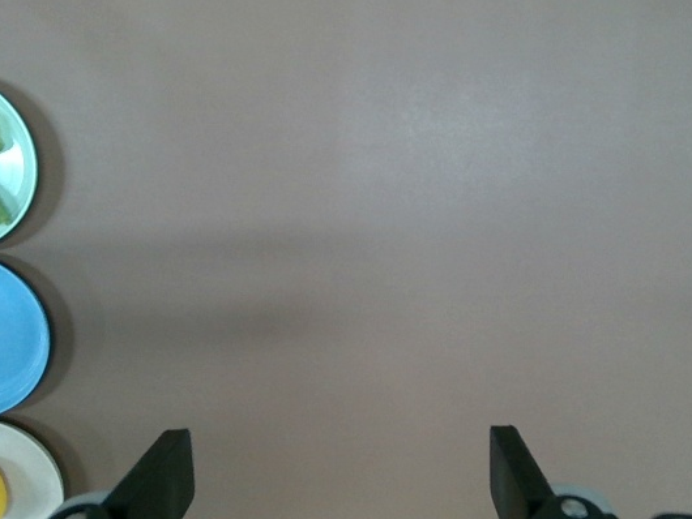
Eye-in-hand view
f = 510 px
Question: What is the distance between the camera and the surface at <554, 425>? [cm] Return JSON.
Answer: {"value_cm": 62.9}

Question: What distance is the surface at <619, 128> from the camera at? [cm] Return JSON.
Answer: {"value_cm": 56.9}

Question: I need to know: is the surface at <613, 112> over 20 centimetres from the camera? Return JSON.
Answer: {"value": true}

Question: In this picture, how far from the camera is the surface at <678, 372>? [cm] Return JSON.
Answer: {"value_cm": 61.3}

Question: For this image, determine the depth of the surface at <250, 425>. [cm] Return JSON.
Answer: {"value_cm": 63.9}

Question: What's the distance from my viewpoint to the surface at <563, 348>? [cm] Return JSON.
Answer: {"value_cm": 61.3}

